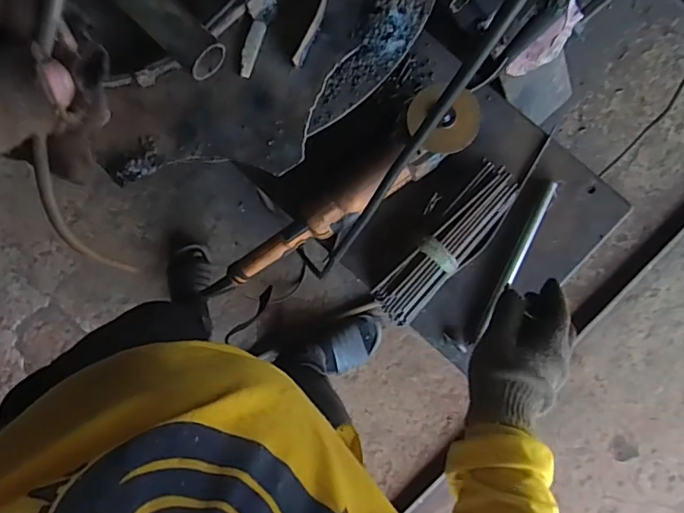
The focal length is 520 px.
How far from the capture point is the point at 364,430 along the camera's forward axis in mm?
1249

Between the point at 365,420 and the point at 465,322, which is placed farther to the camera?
the point at 365,420

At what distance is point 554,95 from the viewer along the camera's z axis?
3.633ft

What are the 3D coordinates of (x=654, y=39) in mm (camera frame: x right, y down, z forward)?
(706, -493, 1212)

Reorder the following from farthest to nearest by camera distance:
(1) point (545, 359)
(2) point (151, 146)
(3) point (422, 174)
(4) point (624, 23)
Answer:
(4) point (624, 23), (3) point (422, 174), (1) point (545, 359), (2) point (151, 146)

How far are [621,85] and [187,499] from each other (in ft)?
4.336

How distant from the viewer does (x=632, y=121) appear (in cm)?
123.5

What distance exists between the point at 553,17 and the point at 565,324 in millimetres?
278

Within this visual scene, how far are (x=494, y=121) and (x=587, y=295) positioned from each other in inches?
26.30

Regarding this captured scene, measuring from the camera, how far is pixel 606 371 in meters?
1.244

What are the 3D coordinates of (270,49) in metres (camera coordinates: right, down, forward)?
(-0.058, -0.168, 0.418)

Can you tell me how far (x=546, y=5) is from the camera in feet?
1.523

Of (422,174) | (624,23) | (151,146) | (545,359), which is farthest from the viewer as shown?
(624,23)

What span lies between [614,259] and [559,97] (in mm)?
398

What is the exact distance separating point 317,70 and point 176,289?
92.4cm

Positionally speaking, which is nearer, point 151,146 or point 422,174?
point 151,146

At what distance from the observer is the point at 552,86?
1.094 m

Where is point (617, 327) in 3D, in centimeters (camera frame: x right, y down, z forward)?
(64.3, 16.6, 124.9)

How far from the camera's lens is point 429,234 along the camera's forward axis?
2.305ft

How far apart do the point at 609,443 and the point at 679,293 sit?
1.288 feet

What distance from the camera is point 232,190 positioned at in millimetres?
1233

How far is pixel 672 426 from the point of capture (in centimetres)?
129.6

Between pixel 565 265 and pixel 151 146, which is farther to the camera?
pixel 565 265
